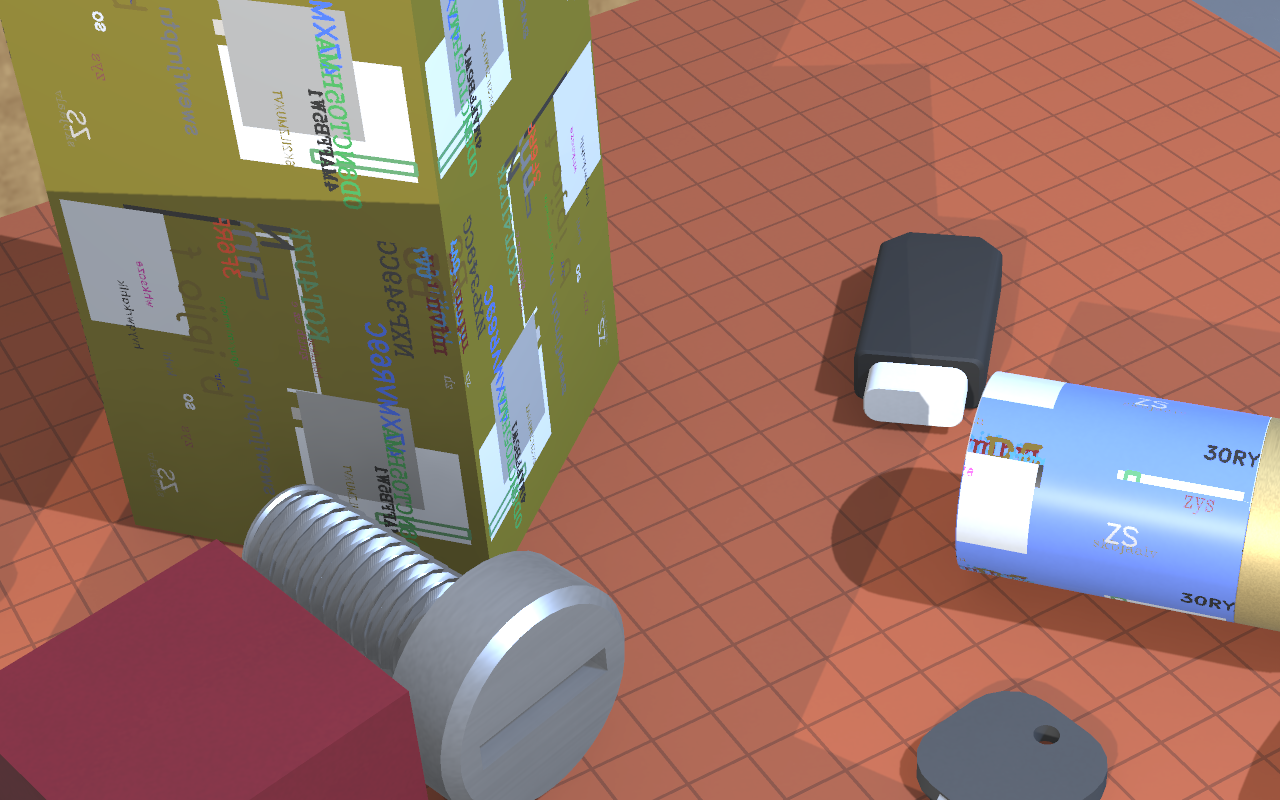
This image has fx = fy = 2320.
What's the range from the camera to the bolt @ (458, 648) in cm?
32.8 cm.

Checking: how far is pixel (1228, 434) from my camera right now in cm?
35.7 cm.

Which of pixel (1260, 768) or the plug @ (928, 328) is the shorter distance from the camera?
Pixel (1260, 768).

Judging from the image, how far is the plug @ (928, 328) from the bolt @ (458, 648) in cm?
12.9 cm.

